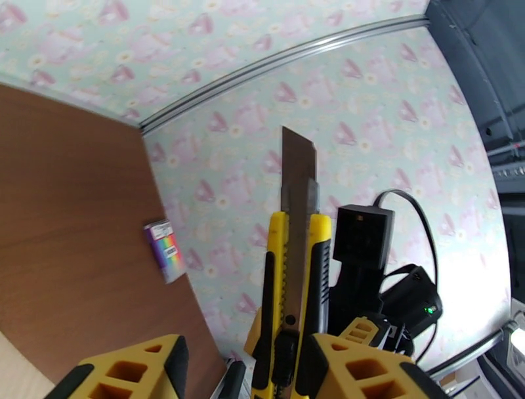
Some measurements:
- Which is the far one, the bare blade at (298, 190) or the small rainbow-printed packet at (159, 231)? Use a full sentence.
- From the camera's viewpoint, the farther of the bare blade at (298, 190) and the small rainbow-printed packet at (159, 231) is the small rainbow-printed packet.
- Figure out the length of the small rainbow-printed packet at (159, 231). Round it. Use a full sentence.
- The actual length of the small rainbow-printed packet at (159, 231) is close to 13 centimeters.
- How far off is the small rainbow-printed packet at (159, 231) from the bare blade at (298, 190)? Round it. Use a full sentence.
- The distance of the bare blade at (298, 190) from the small rainbow-printed packet at (159, 231) is about 54 centimeters.
